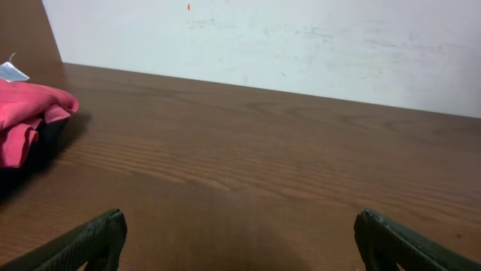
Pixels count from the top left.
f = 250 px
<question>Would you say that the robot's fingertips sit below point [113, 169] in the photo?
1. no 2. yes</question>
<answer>2</answer>
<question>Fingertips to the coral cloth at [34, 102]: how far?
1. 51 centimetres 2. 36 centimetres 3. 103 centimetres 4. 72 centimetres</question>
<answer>2</answer>
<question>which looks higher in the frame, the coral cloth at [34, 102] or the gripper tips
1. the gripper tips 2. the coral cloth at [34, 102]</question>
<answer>2</answer>
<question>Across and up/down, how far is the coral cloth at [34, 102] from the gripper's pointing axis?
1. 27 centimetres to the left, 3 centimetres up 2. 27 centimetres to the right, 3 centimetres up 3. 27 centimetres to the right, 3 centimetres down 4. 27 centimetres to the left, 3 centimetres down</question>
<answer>4</answer>
